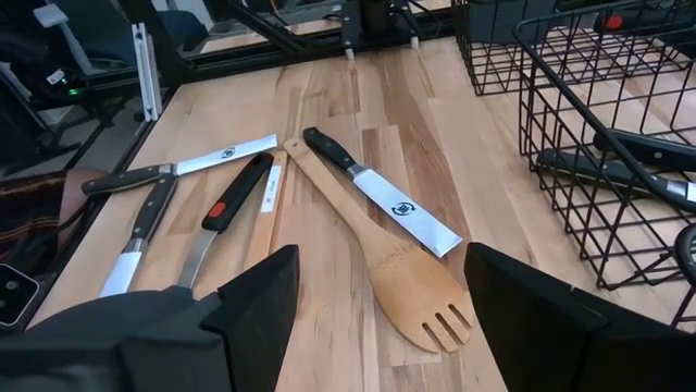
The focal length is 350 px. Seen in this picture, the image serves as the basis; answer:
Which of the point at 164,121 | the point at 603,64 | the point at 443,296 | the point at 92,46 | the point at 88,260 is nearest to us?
the point at 443,296

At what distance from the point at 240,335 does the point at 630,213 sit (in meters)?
0.338

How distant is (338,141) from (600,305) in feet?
1.245

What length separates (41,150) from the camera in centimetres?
222.1

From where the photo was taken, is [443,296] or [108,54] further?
[108,54]

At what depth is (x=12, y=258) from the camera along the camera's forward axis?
32.1cm

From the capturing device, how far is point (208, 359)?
0.170ft

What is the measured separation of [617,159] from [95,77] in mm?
827

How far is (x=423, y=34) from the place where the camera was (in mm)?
574

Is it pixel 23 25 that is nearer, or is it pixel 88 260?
pixel 88 260

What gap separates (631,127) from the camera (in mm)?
361

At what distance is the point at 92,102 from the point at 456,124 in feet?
2.135

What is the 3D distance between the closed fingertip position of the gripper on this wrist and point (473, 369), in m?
0.170

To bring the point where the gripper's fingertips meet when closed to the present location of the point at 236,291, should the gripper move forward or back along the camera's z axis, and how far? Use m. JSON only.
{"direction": "back", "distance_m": 0.036}

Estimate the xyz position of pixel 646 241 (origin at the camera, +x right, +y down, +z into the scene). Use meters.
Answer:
(0.227, 0.035, 0.272)

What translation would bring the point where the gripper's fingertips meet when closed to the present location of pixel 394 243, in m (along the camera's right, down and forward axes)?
(0.024, 0.022, 0.199)

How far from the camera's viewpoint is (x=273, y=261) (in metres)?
0.091

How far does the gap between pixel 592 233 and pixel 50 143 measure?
9.772ft

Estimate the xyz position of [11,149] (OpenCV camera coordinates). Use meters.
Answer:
(-2.074, -0.282, 2.110)

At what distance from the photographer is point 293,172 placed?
1.322 feet

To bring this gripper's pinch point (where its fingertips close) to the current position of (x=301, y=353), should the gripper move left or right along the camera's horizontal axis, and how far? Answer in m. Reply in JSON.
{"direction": "left", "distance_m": 0.050}

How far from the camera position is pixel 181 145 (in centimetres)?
48.2

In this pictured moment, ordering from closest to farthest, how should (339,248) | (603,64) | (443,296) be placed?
(443,296)
(339,248)
(603,64)

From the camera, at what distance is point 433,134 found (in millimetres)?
409

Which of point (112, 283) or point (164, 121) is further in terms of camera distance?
point (164, 121)

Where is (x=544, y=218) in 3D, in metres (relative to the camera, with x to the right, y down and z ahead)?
(0.164, 0.019, 0.304)

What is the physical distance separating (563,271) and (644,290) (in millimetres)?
51
